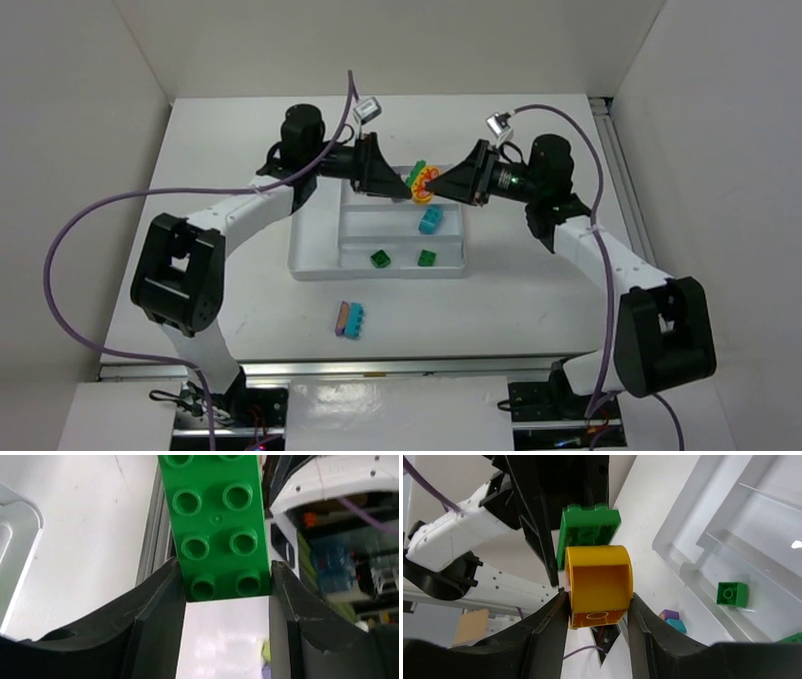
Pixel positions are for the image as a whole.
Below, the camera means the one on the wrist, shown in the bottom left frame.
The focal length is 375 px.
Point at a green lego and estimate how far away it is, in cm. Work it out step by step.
Position in the image: (216, 514)
Edge pixels: (168, 510), (262, 503)
Size in pixels = √((262 − 168)² + (510 − 503)²) = 94 px
Actual size ≈ 3.1 cm
Depth = focal length × actual size ÷ size in pixels = 375 × 3.1 ÷ 94 = 12.4 cm
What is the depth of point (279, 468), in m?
0.164
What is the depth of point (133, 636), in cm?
7.9
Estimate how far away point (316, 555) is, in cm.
429.7
